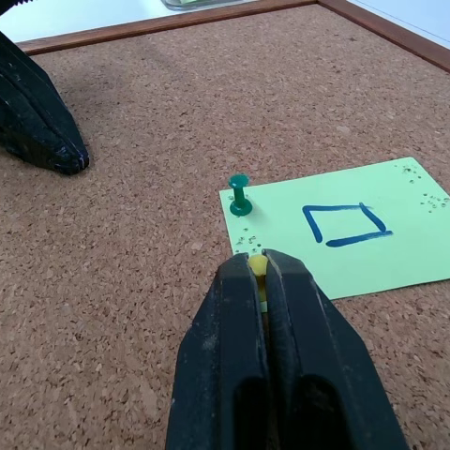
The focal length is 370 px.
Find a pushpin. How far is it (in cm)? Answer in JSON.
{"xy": [241, 206], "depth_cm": 12.7}
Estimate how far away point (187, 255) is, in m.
0.116
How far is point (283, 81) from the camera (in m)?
0.190
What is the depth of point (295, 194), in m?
0.133
